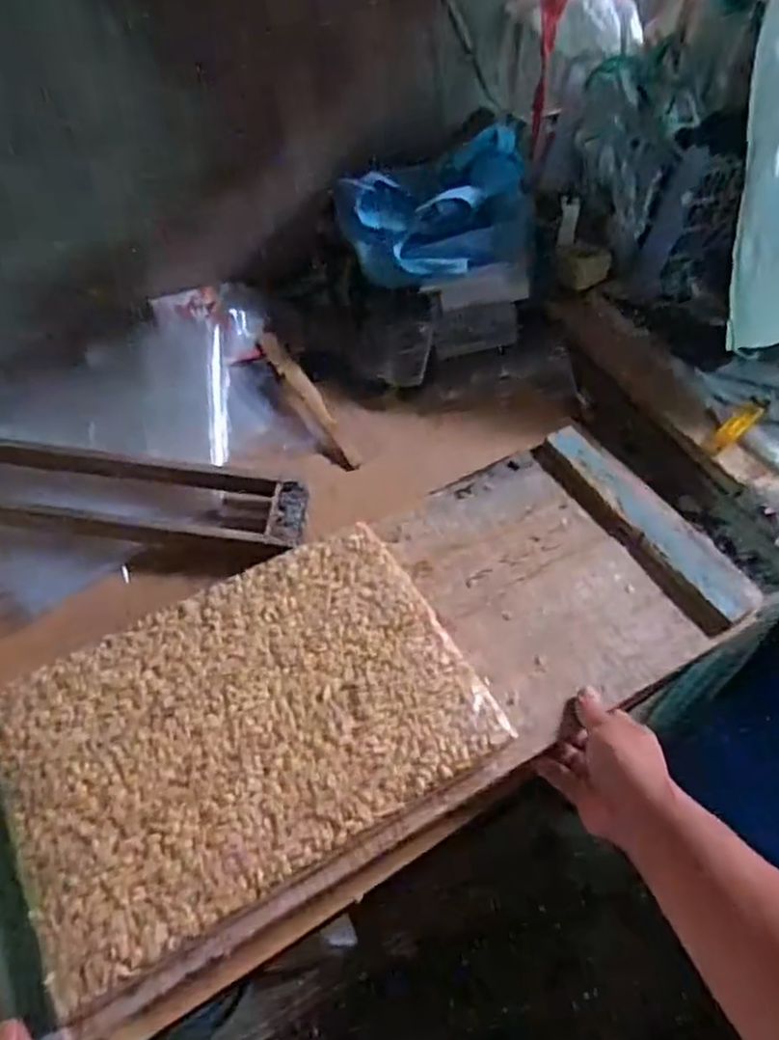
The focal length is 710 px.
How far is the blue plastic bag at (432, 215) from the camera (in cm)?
85.4
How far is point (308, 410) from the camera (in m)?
0.844
